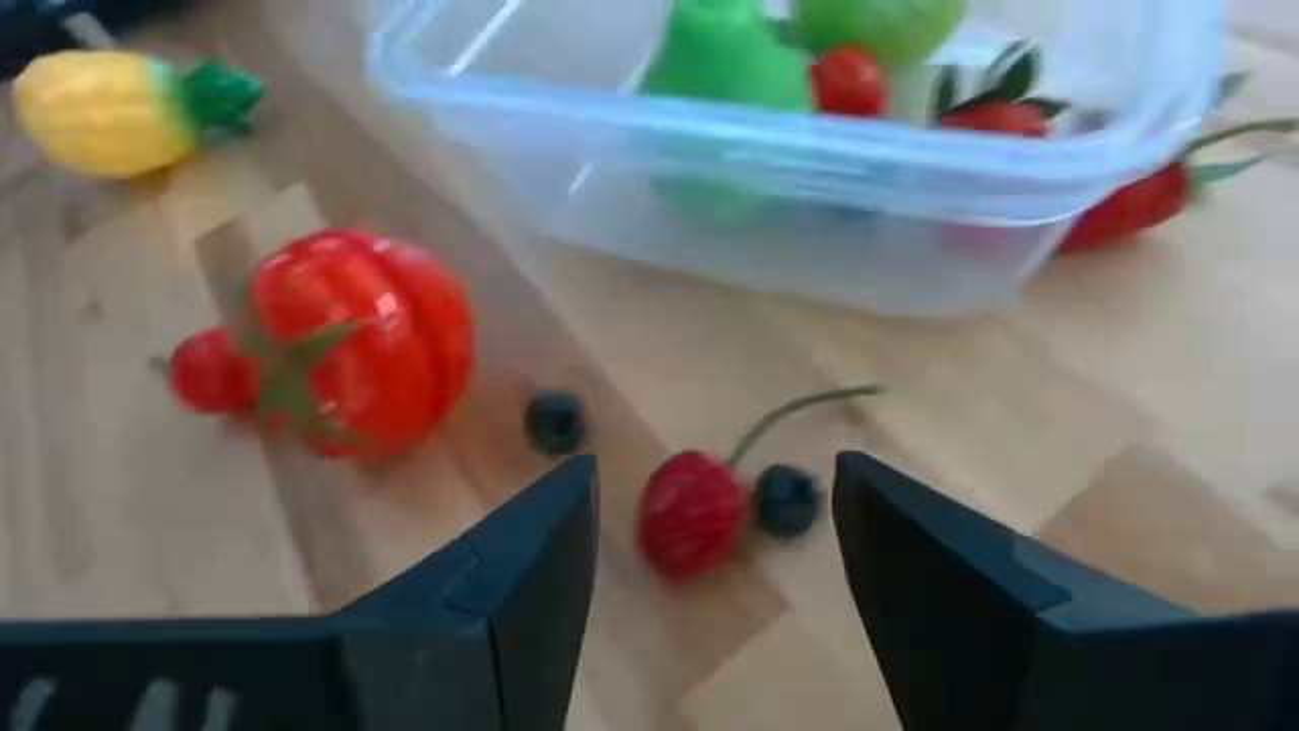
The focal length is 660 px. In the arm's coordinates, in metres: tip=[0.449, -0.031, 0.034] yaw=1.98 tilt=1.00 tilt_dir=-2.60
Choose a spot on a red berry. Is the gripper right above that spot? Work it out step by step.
Red berry: at (693, 498)
Where the gripper would land: (747, 560)
Gap right in the picture ≈ -0.009 m
Gap up in the picture ≈ 0.008 m
Picture right, in the arm's axes = (cos(yaw), sin(yaw)) = (cos(1.98), sin(1.98)) = (-0.398, 0.917)
Picture up, in the arm's axes = (-sin(yaw), cos(yaw)) = (-0.917, -0.398)
Move = gap right * picture right + gap up * picture up = -0.009 * (-0.398, 0.917) + 0.008 * (-0.917, -0.398) = (-0.004, -0.011) m
New position = tip + move = (0.449, -0.031) + (-0.004, -0.011) = (0.445, -0.042) m
Distance to move = sqrt((-0.004)^2 + (-0.011)^2) = 0.012 m
Lined up (within 0.02 m)? 0.012 < 0.02, so yes
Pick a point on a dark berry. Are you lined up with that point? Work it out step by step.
Dark berry: at (786, 490)
Where the gripper would land: (747, 560)
Gap right in the picture ≈ 0.010 m
Gap up in the picture ≈ 0.013 m
Picture right, in the arm's axes = (cos(yaw), sin(yaw)) = (cos(1.98), sin(1.98)) = (-0.398, 0.917)
Picture up, in the arm's axes = (-sin(yaw), cos(yaw)) = (-0.917, -0.398)
Move = gap right * picture right + gap up * picture up = 0.010 * (-0.398, 0.917) + 0.013 * (-0.917, -0.398) = (-0.016, 0.004) m
New position = tip + move = (0.449, -0.031) + (-0.016, 0.004) = (0.433, -0.027) m
Distance to move = sqrt((-0.016)^2 + 0.004^2) = 0.016 m
Lined up (within 0.02 m)? 0.016 < 0.02, so yes
